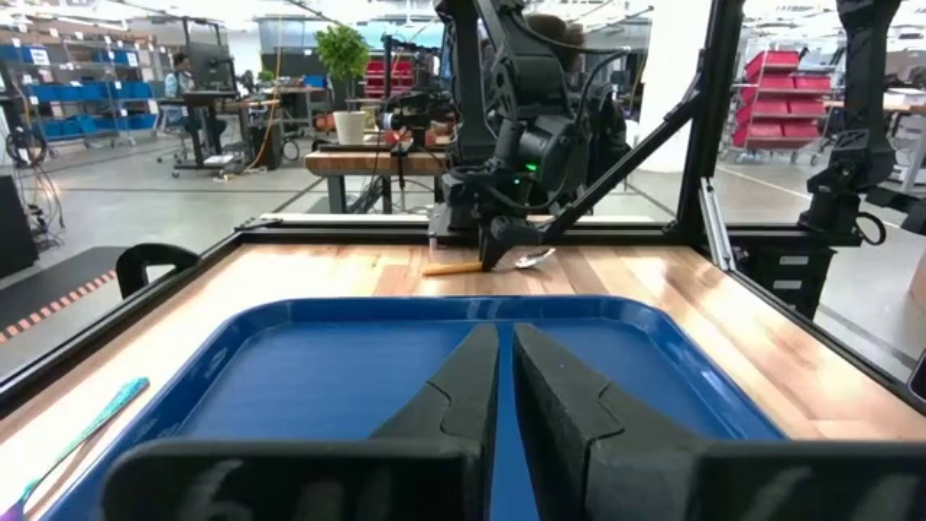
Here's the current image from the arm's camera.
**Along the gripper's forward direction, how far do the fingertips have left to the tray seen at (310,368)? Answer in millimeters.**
272 millimetres

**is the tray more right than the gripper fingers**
no

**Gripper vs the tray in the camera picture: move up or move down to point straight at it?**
down

